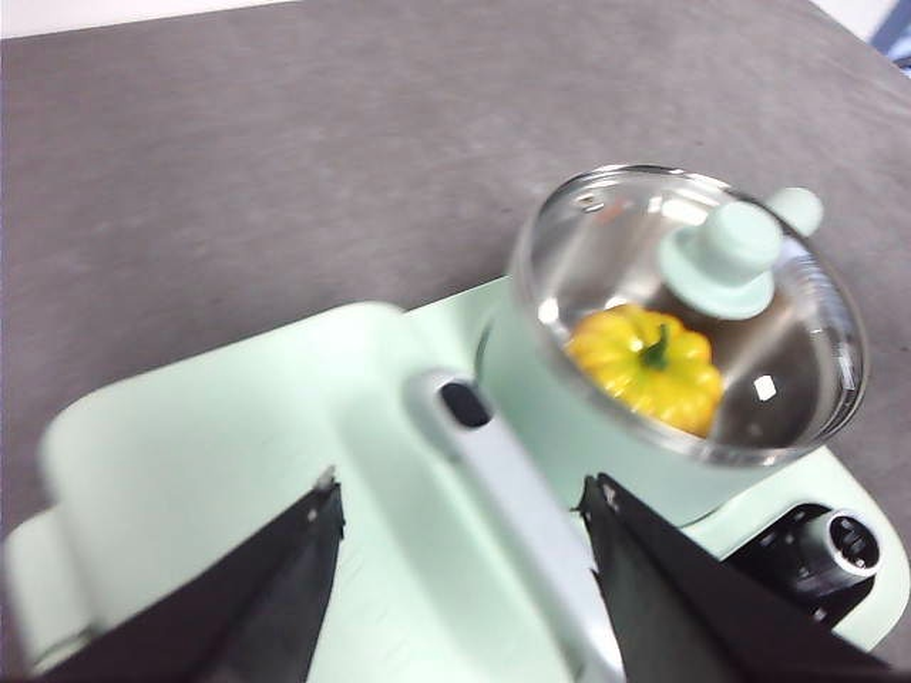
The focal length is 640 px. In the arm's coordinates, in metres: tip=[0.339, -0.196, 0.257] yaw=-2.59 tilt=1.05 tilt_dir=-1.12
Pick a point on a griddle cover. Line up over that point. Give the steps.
Griddle cover: at (215, 470)
Going straight down, the gripper lands at: (404, 672)
Error right in the picture: about -0.079 m
Error up in the picture: about 0.068 m
Picture right, in the arm's axes = (cos(yaw), sin(yaw)) = (cos(-2.59), sin(-2.59)) = (-0.852, -0.524)
Picture up, in the arm's axes = (-sin(yaw), cos(yaw)) = (0.524, -0.852)
Move = error right * picture right + error up * picture up = -0.079 * (-0.852, -0.524) + 0.068 * (0.524, -0.852) = (0.103, -0.017) m
Goal = tip + move = (0.339, -0.196) + (0.103, -0.017) = (0.442, -0.213) m
Length of the move = sqrt(0.103^2 + (-0.017)^2) = 0.104 m
Already lined up (within 0.02 m)? 0.104 >= 0.02, so no
